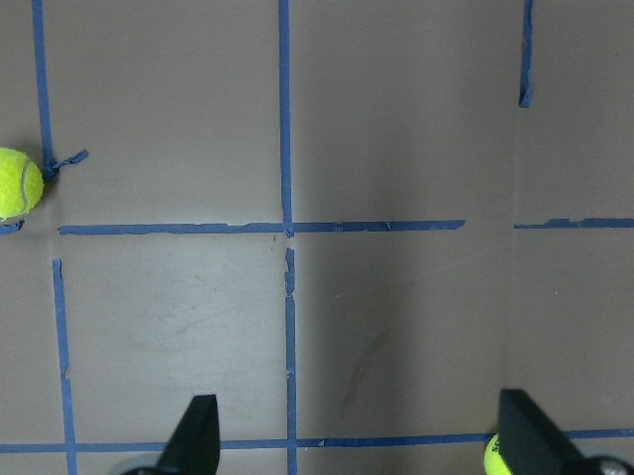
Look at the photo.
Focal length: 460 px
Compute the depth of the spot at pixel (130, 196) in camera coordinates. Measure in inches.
18.7in.
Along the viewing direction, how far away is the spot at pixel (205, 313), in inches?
19.3in.
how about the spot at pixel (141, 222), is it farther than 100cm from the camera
No.
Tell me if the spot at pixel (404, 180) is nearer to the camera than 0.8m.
Yes.
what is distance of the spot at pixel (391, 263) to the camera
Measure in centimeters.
48.9cm.
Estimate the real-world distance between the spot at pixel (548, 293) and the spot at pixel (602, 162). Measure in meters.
0.149m.
